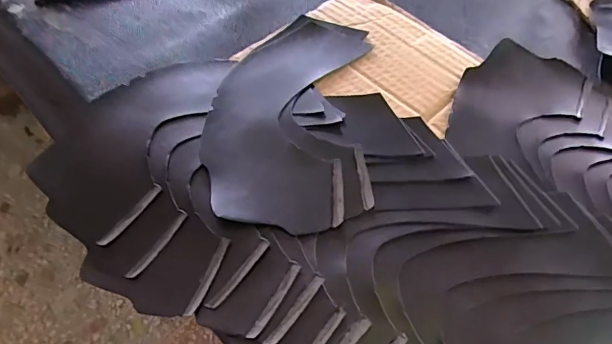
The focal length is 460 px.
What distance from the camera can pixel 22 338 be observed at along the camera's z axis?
37.29 inches

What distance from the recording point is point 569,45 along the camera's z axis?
0.409 m

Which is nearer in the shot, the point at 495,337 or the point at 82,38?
the point at 495,337

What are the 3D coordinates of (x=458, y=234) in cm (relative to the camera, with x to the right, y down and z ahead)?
(9.3, 3.8, 28.0)

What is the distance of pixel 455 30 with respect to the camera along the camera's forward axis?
0.409 metres

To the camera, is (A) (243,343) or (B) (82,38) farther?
(B) (82,38)

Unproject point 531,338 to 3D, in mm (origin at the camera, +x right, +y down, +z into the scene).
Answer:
(123, 91, 249)

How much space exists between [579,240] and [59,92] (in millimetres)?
381

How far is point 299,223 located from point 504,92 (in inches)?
7.69

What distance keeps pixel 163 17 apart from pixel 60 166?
15.9 cm

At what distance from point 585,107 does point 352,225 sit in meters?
0.214

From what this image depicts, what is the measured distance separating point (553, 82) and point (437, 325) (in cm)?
22.7

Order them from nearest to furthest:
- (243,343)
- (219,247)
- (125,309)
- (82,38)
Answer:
1. (243,343)
2. (219,247)
3. (82,38)
4. (125,309)

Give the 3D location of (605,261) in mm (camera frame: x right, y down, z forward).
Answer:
(178, 53, 273)

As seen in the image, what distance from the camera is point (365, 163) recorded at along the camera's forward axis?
30.4cm

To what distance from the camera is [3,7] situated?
1.241 ft

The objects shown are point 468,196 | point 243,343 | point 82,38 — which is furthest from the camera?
point 82,38

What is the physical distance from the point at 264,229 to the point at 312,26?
19.7cm

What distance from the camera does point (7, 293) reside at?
38.82 inches

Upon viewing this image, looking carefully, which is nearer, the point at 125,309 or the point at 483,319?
the point at 483,319

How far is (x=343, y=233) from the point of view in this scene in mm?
278

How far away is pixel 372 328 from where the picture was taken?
0.245 meters

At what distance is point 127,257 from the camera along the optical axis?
0.270 metres
